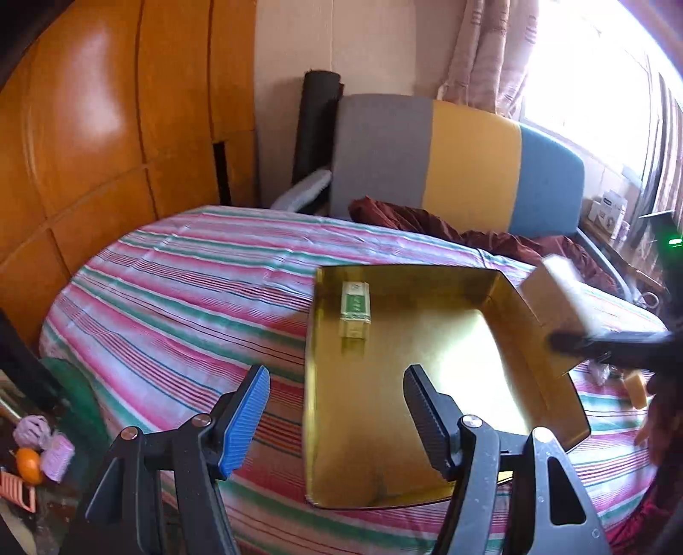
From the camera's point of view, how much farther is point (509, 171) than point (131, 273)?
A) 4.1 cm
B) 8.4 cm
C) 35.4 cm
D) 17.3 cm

C

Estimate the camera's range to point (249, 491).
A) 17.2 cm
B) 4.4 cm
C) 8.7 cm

A

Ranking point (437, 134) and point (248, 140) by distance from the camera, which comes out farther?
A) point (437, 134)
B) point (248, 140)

B

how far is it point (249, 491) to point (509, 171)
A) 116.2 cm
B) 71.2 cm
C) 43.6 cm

A

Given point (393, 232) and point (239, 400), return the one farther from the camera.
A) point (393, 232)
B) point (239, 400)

A

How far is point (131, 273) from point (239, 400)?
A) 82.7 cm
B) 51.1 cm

B

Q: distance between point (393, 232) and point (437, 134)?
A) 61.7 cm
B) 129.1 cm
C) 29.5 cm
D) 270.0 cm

A

